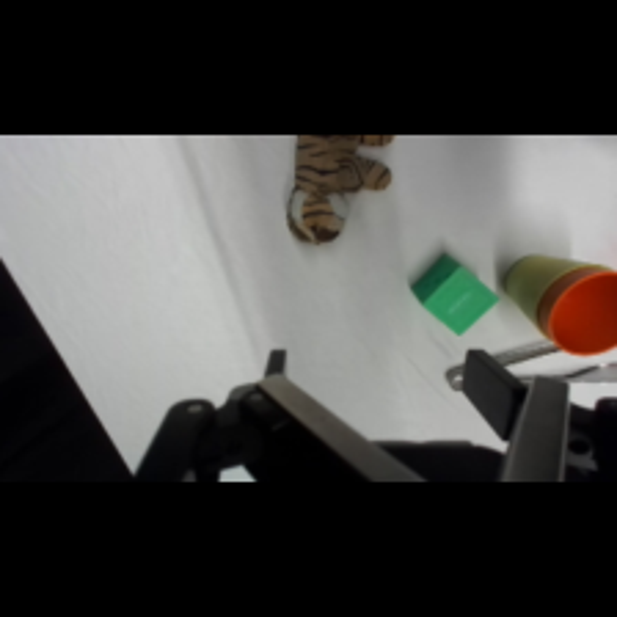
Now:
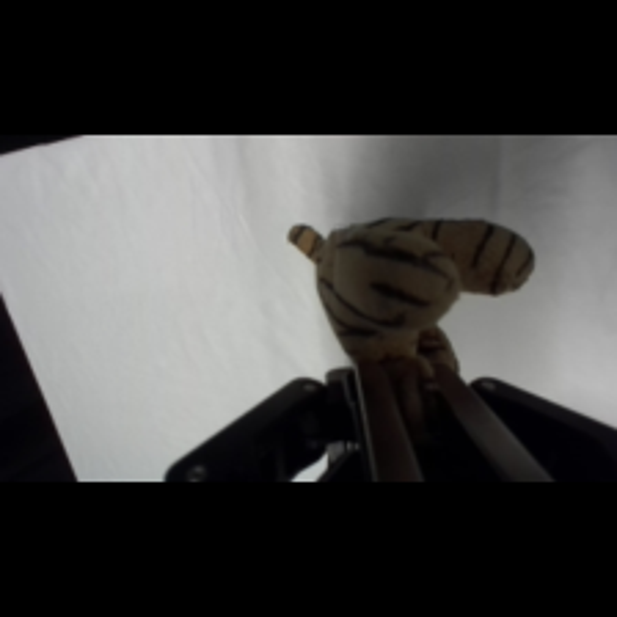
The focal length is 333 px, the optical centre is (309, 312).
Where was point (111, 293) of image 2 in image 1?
[114, 208]
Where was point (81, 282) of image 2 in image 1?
[79, 203]
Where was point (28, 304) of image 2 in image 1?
[21, 241]
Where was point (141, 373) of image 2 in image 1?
[156, 286]
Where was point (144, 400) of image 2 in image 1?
[163, 314]
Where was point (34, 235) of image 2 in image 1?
[18, 161]
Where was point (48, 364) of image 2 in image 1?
[52, 303]
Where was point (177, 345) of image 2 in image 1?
[190, 247]
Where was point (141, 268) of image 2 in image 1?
[143, 174]
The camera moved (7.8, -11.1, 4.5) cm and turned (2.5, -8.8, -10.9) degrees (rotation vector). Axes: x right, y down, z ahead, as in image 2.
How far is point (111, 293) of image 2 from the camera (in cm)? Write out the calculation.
In image 1: (114, 208)
Lens distortion: small
With the camera's turn undone = (114, 208) rotated by (-2.5, 8.8, 10.9) degrees = (199, 203)
Disparity in y = 203 − 293 = -90 px
Pixels from centre = 203 − 312 = -109 px
Depth = (focal length × move down − pixels from centre × move ahead) / disparity = (333 × (-11.1) − (-109) × 4.5) / (-90) = (-3696.3 − (-490.5)) / (-90) = -3205.8 / (-90) = 35.6 cm
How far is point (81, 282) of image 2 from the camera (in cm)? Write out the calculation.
In image 1: (79, 203)
Lens distortion: small
With the camera's turn undone = (79, 203) rotated by (-2.5, 8.8, 10.9) degrees = (170, 194)
Disparity in x = 170 − 81 = 89 px
Pixels from centre = 170 − 309 = -139 px
Depth = (focal length × move right − pixels from centre × move ahead) / disparity = (333 × 7.8 − (-139) × 4.5) / 89 = (2597.4 − (-625.5)) / 89 = 3222.9 / 89 = 36.2 cm
